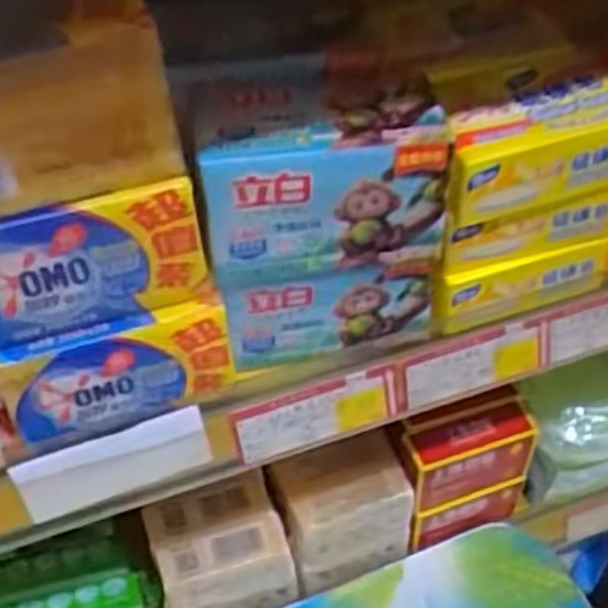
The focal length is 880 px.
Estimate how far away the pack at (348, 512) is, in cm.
65.7
